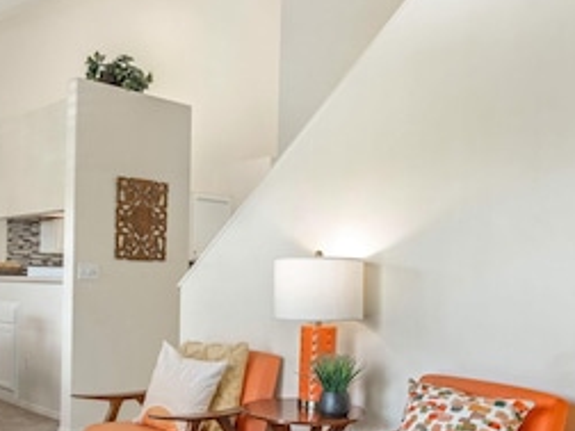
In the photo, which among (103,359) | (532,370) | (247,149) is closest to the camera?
(532,370)

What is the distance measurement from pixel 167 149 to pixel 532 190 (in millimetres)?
3419

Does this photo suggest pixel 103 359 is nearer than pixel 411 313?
No

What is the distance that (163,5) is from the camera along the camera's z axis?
702cm

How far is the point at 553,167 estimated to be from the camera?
7.79 ft

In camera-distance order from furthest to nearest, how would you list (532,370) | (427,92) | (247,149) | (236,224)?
(247,149) > (236,224) > (427,92) > (532,370)

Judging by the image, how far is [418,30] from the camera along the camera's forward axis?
9.19 ft

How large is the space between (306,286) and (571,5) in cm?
132

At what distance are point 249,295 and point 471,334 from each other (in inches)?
49.3

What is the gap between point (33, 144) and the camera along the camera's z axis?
5.54 meters

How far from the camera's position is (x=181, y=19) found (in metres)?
7.13

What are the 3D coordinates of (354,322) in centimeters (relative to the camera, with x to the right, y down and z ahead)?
(29, 47, 291)

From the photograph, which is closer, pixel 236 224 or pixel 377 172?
pixel 377 172

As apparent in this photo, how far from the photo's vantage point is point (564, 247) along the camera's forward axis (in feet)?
7.58

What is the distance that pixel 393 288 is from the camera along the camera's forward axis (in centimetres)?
277

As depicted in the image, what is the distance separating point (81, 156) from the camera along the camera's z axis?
4719mm

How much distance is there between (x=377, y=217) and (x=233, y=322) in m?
1.03

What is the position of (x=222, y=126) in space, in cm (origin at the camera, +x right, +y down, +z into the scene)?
(-68, -88, 708)

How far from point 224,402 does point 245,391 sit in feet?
0.42

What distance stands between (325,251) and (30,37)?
4.36 m

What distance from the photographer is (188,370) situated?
3.03 meters

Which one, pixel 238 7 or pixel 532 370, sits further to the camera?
pixel 238 7

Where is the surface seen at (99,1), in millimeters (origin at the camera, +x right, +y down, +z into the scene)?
(-1780, -1981, 6590)
